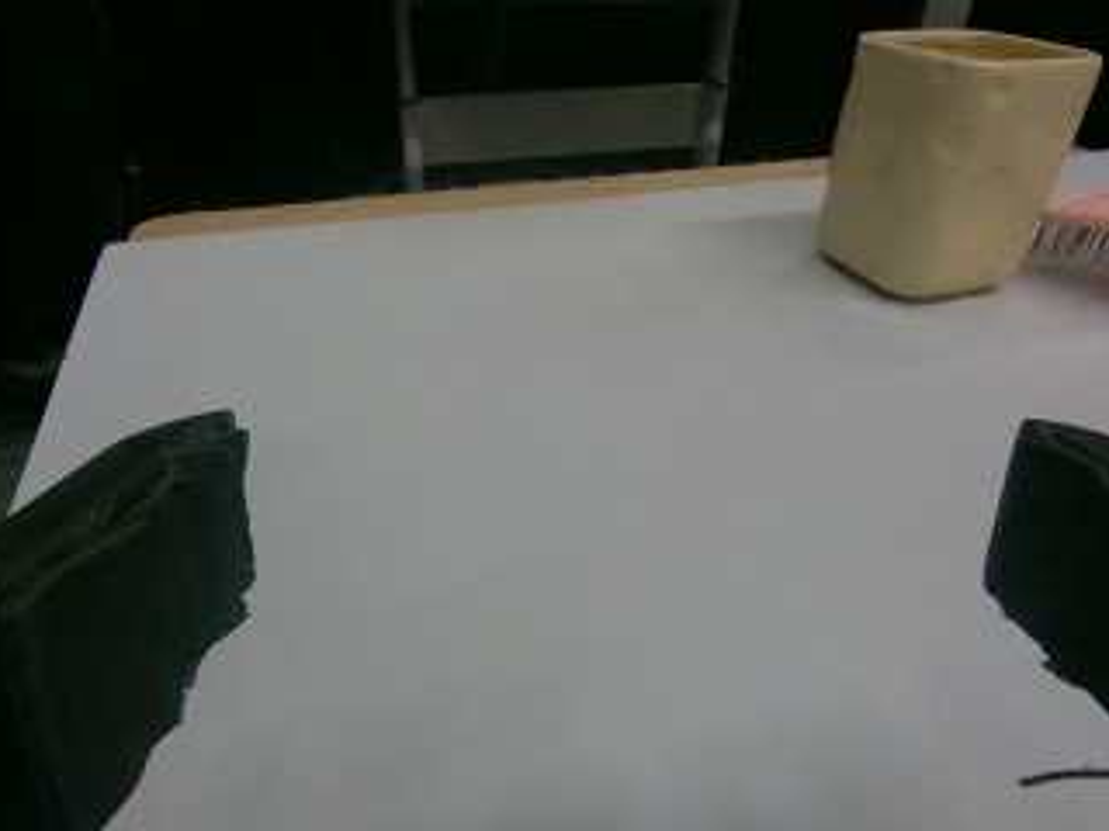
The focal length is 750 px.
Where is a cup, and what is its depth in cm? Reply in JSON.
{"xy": [961, 98], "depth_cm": 31.2}
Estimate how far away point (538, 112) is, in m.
1.751
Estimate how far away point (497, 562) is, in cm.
22.1
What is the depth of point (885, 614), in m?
0.209
